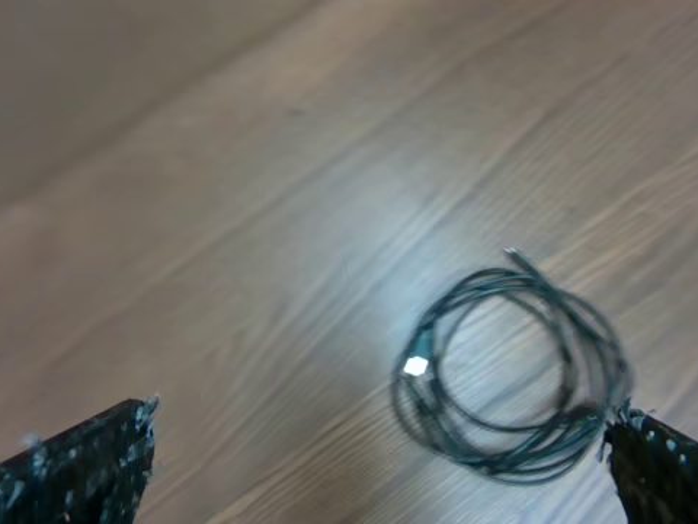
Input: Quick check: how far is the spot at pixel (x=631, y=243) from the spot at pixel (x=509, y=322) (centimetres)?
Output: about 14.9 centimetres
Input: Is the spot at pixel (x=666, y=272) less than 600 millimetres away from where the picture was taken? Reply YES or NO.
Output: YES
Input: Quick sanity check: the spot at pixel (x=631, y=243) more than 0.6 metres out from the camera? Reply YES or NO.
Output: NO
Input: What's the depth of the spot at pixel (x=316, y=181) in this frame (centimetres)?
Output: about 48.1 centimetres
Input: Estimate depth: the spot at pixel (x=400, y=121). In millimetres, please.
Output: about 489 millimetres
